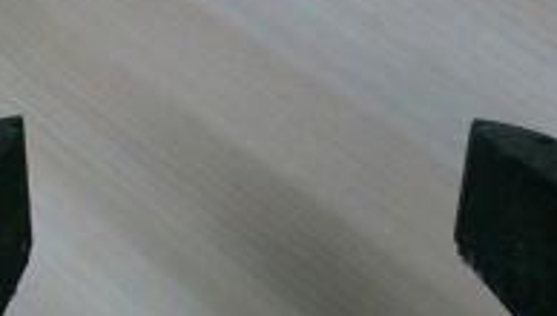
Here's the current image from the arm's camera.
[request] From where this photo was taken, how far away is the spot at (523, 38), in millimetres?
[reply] 165 mm.
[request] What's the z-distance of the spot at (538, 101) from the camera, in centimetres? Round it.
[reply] 16 cm.
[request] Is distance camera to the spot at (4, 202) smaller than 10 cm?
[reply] Yes.
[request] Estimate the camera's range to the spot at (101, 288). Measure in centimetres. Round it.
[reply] 16 cm.
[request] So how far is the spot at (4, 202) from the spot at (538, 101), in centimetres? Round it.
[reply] 13 cm.
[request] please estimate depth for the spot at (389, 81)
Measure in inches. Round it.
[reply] 6 in.
